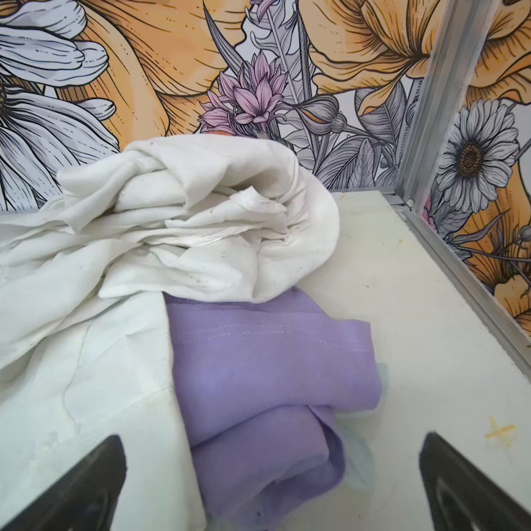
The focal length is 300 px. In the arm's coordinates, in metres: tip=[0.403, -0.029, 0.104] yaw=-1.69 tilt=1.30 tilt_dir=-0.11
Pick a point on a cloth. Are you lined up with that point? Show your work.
Cloth: at (272, 366)
Going straight down, the gripper lands at: (270, 509)
Error right in the image ≈ 0.002 m
Error up in the image ≈ 0.055 m
Image right, in the arm's axes = (cos(yaw), sin(yaw)) = (cos(-1.69), sin(-1.69)) = (-0.119, -0.993)
Image up, in the arm's axes = (-sin(yaw), cos(yaw)) = (0.993, -0.119)
Move = error right × image right + error up × image up = 0.002 × (-0.119, -0.993) + 0.055 × (0.993, -0.119) = (0.054, -0.009) m
Goal = tip + move = (0.403, -0.029) + (0.054, -0.009) = (0.457, -0.038) m
Length of the move = √(0.054² + (-0.009)²) = 0.055 m
Lined up (within 0.02 m)? 0.055 ≥ 0.02, so no
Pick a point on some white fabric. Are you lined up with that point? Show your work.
White fabric: at (196, 216)
Going straight down, the gripper lands at: (270, 509)
Error right in the image ≈ -0.049 m
Error up in the image ≈ 0.136 m
Image right, in the arm's axes = (cos(yaw), sin(yaw)) = (cos(-1.69), sin(-1.69)) = (-0.119, -0.993)
Image up, in the arm's axes = (-sin(yaw), cos(yaw)) = (0.993, -0.119)
Move = error right × image right + error up × image up = -0.049 × (-0.119, -0.993) + 0.136 × (0.993, -0.119) = (0.141, 0.032) m
Goal = tip + move = (0.403, -0.029) + (0.141, 0.032) = (0.544, 0.003) m
Length of the move = √(0.141² + 0.032²) = 0.145 m
Lined up (within 0.02 m)? 0.145 ≥ 0.02, so no
